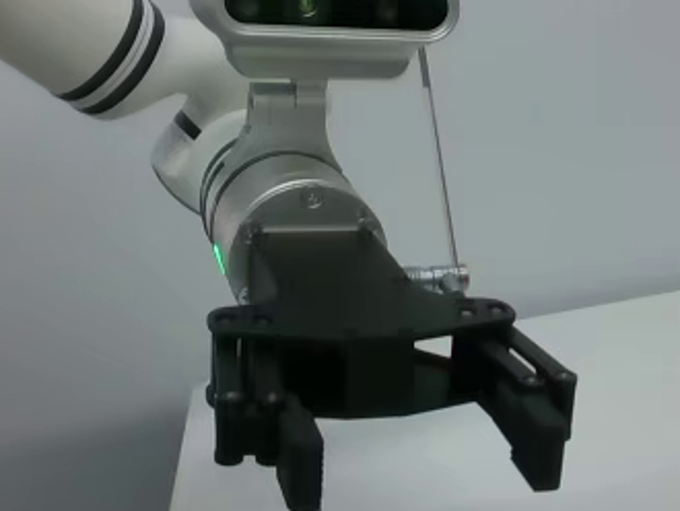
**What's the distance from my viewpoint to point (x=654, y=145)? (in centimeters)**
Roughly 85.6 centimeters from the viewpoint.

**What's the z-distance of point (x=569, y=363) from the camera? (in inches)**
About 28.9 inches.

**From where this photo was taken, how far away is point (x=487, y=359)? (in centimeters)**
41.3 centimeters, roughly.

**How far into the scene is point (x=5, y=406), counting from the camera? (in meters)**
That's 0.854 meters.

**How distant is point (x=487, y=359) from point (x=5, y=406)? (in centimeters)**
roughly 52.1 centimeters

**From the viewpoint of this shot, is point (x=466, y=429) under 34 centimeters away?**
no

